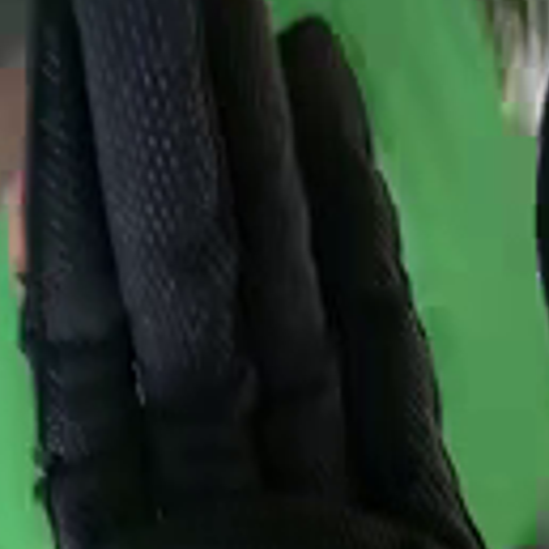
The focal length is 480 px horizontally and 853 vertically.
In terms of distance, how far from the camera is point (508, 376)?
1.166 m

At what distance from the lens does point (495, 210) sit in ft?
3.931

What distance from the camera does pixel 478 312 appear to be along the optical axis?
117.0cm

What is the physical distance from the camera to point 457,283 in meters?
1.171

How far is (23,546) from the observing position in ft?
4.031

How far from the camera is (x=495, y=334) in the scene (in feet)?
3.841

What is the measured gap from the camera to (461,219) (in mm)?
1188

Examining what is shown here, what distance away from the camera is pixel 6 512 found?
1220 millimetres
